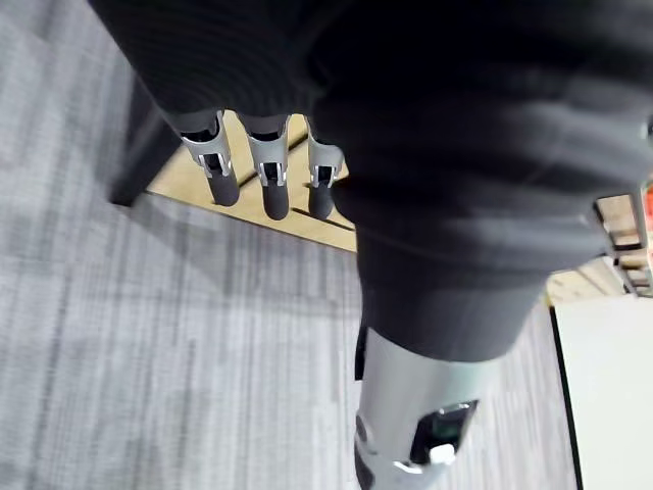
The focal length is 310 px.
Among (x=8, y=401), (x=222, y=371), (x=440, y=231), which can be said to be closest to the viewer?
(x=440, y=231)

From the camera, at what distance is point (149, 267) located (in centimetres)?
58.7

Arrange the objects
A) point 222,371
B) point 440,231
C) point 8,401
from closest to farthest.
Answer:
point 440,231 → point 8,401 → point 222,371

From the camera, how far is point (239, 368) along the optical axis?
2.207ft

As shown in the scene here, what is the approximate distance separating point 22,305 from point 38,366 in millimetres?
96

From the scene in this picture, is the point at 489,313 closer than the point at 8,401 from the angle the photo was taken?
Yes

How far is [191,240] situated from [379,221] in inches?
25.54

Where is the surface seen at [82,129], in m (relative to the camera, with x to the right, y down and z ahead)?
(-0.451, -0.224, 0.549)

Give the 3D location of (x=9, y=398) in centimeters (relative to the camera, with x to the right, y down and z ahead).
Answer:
(-47.8, 21.1, 44.6)

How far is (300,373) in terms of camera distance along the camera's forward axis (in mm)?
767

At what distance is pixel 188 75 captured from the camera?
0.081 metres

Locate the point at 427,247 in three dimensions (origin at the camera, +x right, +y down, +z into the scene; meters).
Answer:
(0.018, -0.001, 0.060)

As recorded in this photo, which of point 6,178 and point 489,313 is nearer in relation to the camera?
point 489,313

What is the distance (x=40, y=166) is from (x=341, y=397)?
80.1 centimetres

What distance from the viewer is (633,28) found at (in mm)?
44

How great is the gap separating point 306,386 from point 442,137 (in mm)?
808

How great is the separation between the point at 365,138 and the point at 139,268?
63.4 centimetres

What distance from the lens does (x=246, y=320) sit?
69.9 centimetres

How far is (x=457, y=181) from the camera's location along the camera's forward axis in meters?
0.052

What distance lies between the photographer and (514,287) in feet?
0.208

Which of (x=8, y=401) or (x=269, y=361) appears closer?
(x=8, y=401)

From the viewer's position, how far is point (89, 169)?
548 millimetres
